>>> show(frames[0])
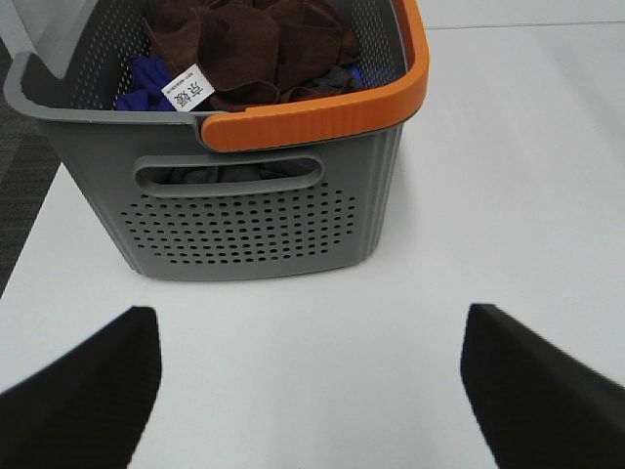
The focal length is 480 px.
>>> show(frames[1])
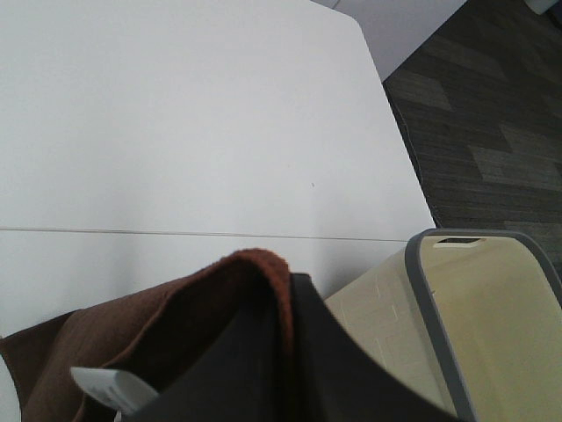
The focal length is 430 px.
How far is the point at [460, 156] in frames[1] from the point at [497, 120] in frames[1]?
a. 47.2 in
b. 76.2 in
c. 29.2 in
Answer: c. 29.2 in
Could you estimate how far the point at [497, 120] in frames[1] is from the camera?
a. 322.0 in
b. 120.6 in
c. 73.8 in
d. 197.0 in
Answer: b. 120.6 in
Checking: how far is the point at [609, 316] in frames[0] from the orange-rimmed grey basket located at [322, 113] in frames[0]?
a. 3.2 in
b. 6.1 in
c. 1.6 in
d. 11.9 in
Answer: d. 11.9 in
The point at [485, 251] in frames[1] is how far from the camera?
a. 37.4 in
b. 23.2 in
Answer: b. 23.2 in
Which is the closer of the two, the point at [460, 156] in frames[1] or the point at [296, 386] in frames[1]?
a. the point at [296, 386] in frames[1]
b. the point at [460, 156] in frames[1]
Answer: a. the point at [296, 386] in frames[1]
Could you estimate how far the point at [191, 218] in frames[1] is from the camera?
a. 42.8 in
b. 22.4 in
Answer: b. 22.4 in
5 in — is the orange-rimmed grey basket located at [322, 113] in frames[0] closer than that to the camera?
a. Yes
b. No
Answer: b. No
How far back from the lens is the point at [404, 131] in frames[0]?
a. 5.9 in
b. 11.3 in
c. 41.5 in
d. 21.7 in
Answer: d. 21.7 in
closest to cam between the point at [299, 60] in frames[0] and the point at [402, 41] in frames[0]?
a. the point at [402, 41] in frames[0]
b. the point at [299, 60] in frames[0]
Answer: a. the point at [402, 41] in frames[0]
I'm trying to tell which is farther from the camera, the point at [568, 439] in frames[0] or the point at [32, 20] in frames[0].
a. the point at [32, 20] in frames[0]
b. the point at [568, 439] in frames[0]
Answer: a. the point at [32, 20] in frames[0]
